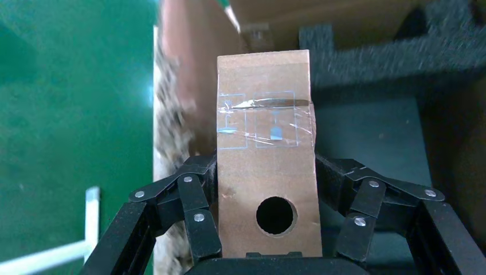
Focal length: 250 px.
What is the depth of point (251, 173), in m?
0.137
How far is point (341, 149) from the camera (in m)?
0.310
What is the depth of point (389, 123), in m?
0.302
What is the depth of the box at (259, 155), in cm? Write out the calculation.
Real size: about 5.3 cm
Edges: (217, 158), (313, 152)
Size in pixels = sqrt((313 - 217)^2 + (158 - 152)^2) = 96 px
Distance = focal length * real size / size in pixels = 250 * 5.3 / 96 = 13.8 cm
